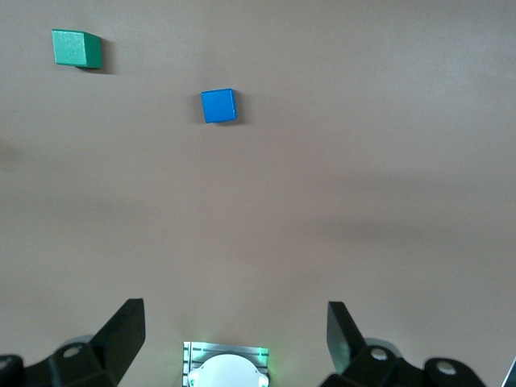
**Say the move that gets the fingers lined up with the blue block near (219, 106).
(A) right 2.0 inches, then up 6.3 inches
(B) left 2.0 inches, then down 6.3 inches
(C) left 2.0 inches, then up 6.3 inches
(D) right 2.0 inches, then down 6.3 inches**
(C) left 2.0 inches, then up 6.3 inches

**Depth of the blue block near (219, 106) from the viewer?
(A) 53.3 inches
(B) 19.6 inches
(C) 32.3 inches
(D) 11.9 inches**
(B) 19.6 inches

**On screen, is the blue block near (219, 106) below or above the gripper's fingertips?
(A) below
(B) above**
(B) above

